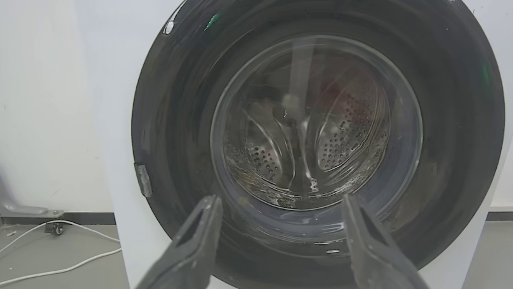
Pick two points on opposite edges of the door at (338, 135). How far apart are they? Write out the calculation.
True span: about 48.5 cm
Endpoints: (132, 135), (503, 135)
Span in pixels = 503 - 132 = 371 px
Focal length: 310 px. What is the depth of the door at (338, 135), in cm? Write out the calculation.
Depth = focal length * true span / span in pixels = 310 * 48.5 / 371 = 40.5 cm
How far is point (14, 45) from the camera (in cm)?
87.5
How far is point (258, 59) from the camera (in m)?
0.402
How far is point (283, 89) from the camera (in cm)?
44.9
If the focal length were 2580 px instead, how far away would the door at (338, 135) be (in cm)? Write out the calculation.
Depth = focal length * true span / span in pixels = 2580 * 48.5 / 371 = 337.3 cm
